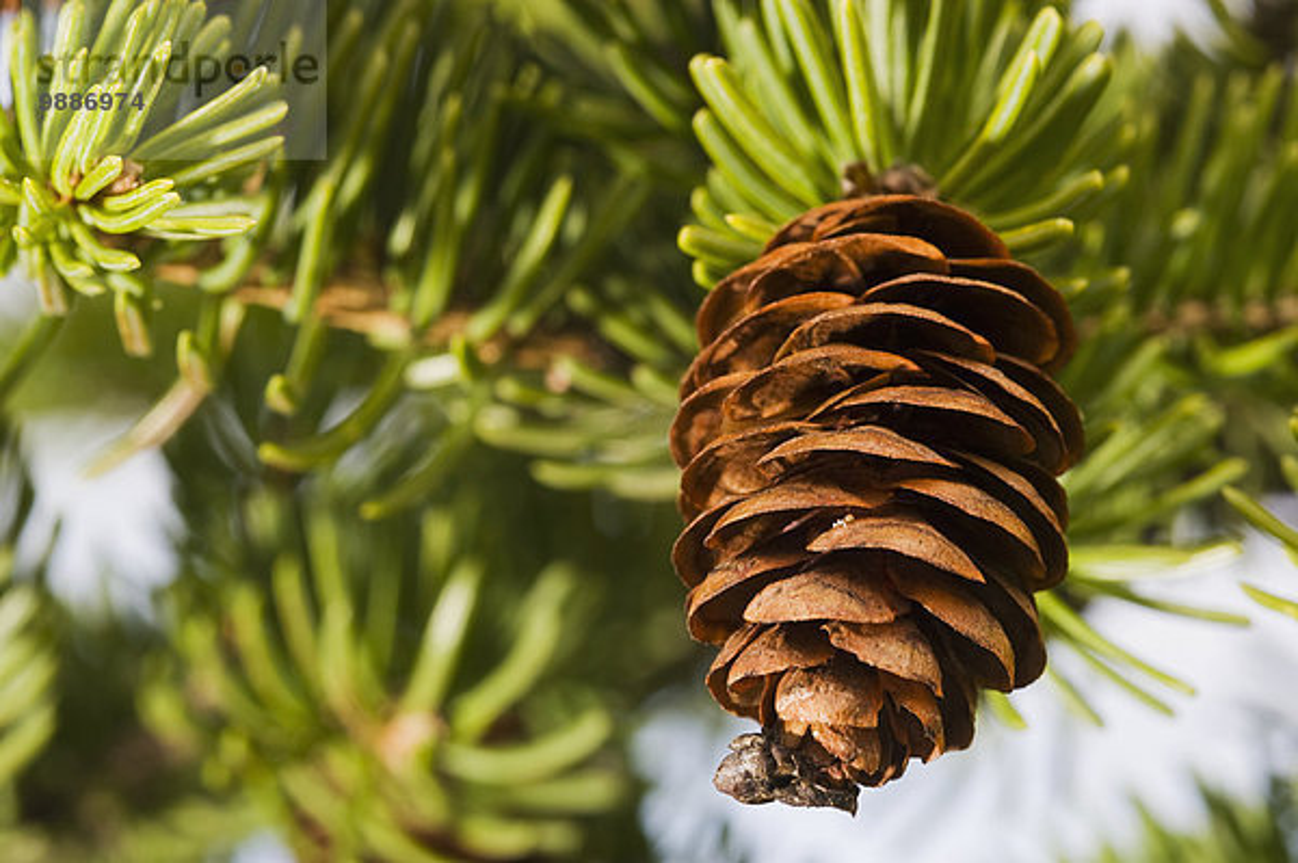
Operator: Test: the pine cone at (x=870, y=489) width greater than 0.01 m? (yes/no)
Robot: yes
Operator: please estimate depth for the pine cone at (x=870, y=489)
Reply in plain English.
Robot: Roughly 0.143 m from the viewpoint.
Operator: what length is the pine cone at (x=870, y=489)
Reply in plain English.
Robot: That's around 0.048 m.
